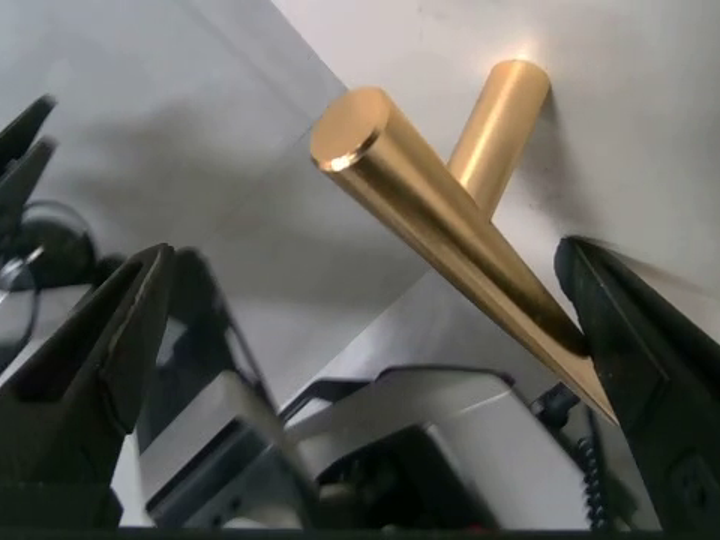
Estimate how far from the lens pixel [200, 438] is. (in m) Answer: approximately 0.434 m
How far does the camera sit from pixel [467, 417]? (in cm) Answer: approximately 62.7 cm
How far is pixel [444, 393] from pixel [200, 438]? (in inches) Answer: approximately 13.1 in
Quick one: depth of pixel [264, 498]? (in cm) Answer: approximately 43.1 cm
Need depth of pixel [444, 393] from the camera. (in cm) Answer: approximately 64.6 cm
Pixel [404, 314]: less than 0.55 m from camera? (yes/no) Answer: no
